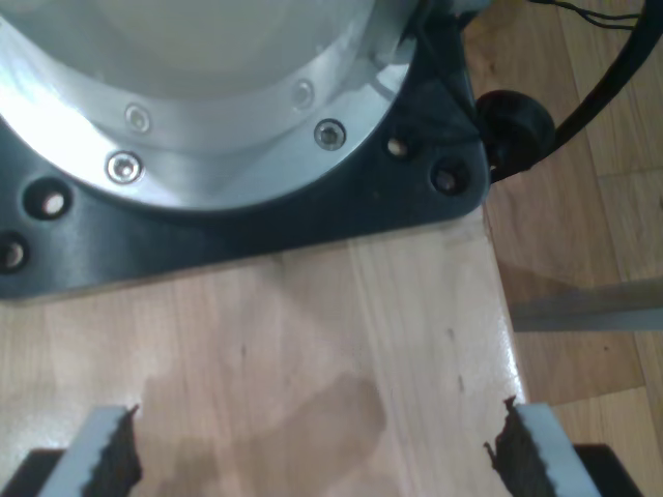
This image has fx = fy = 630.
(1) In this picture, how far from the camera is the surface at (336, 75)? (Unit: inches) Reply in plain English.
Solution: From the viewpoint of this photo, the surface at (336, 75) is 6.2 inches away.
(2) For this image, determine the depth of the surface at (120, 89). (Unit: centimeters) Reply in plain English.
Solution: From the viewpoint of this photo, the surface at (120, 89) is 13.1 centimeters away.
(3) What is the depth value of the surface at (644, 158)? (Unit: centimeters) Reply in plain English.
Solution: In camera coordinates, the surface at (644, 158) has a depth of 98.1 centimeters.
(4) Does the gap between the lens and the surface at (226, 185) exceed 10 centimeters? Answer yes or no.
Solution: Yes
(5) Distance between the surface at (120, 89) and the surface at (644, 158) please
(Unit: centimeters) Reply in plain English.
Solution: Measured point to point, the surface at (120, 89) and the surface at (644, 158) are 100.5 centimeters apart.
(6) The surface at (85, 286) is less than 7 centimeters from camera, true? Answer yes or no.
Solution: No
